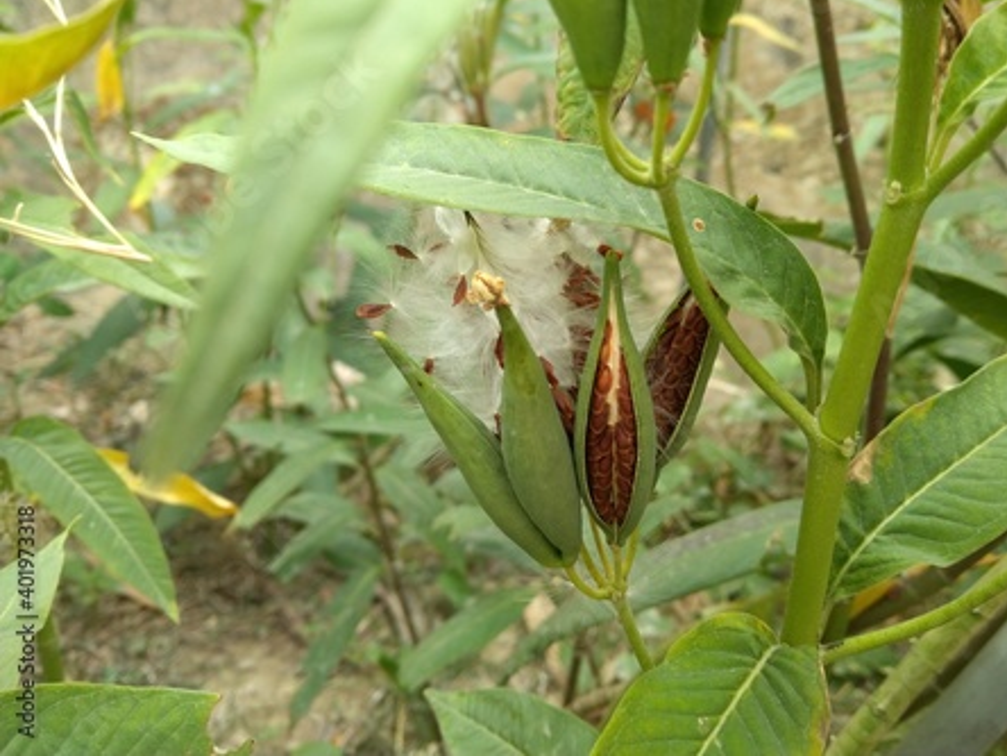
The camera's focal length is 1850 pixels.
**Question:** The green stem at 722,316 from the green pod at 615,418, distance?
(A) 32 mm
(B) 55 mm
**Answer:** A

**Question:** The spot at pixel 375,35 from the leaf at 586,198, distance?
(A) 225 mm
(B) 114 mm
(C) 160 mm
**Answer:** C

**Question:** The spot at pixel 527,498 from the spot at pixel 511,500, distance?
**Answer:** 5 mm

**Question:** distance camera the green stem at 722,316
(A) 2844 mm
(B) 1436 mm
(C) 725 mm
(D) 366 mm
**Answer:** D

**Question:** What distance separates the leaf at 586,198 from the camera?
(A) 115 mm
(B) 260 mm
(C) 391 mm
(D) 173 mm
**Answer:** C

**Question:** how far away is the green pod at 615,418 from the camera in this shot
(A) 216 mm
(B) 662 mm
(C) 378 mm
**Answer:** C

